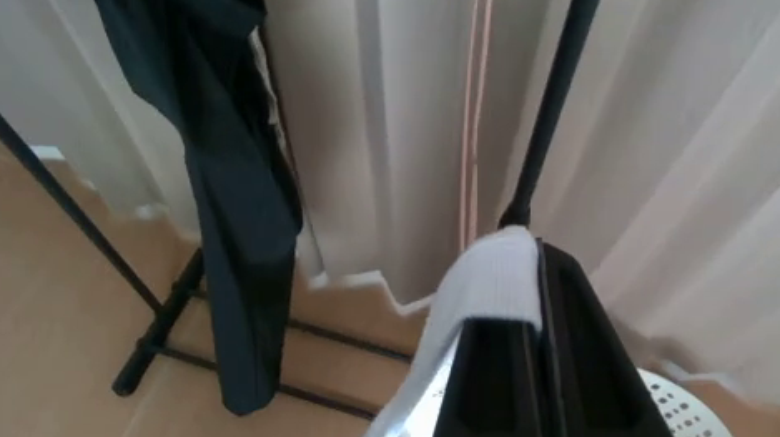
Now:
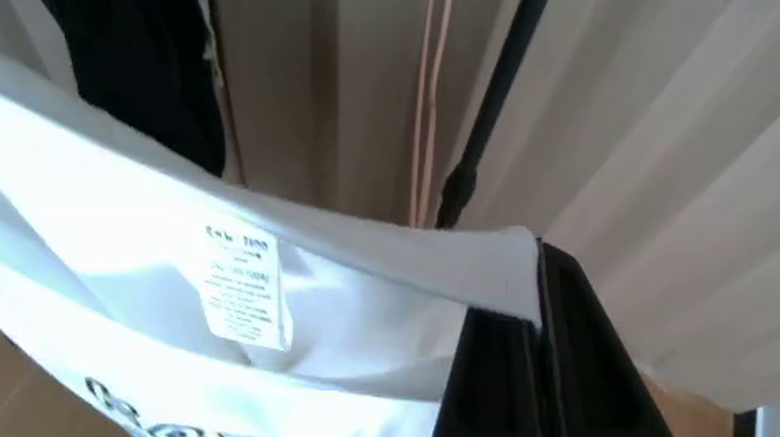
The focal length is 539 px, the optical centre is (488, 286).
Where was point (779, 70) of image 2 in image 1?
out of view
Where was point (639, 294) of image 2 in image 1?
[709, 307]
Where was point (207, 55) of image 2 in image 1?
[271, 120]
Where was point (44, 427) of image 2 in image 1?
out of view
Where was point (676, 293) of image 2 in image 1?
[748, 303]
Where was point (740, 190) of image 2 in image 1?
out of view
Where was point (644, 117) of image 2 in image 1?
[696, 132]
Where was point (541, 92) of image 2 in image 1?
[588, 118]
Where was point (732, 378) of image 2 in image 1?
out of view
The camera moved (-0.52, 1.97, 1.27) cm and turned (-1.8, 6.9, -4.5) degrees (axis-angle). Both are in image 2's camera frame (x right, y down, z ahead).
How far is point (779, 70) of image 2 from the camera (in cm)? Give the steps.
Match in image 1: out of view, so can't triangulate
Depth by eye ≈ 63.9 cm
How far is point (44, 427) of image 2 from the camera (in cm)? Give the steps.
Match in image 1: out of view, so can't triangulate
Depth by eye ≈ 104.9 cm
